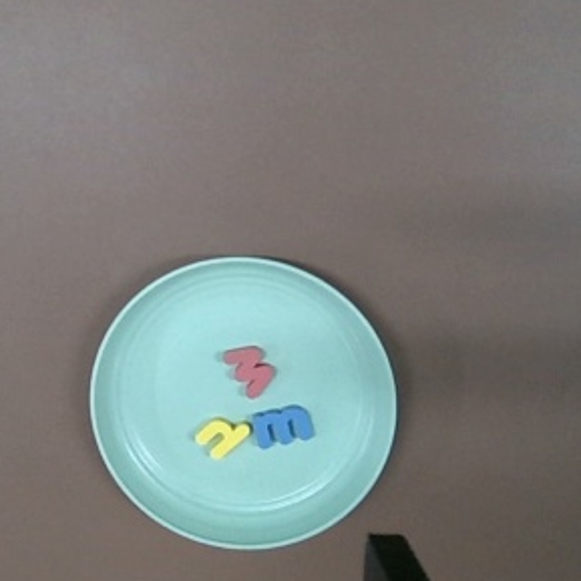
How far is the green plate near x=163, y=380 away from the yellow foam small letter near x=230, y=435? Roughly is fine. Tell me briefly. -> Around 0.06 metres.
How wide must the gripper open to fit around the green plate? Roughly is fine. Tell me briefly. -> Probably around 0.20 metres.
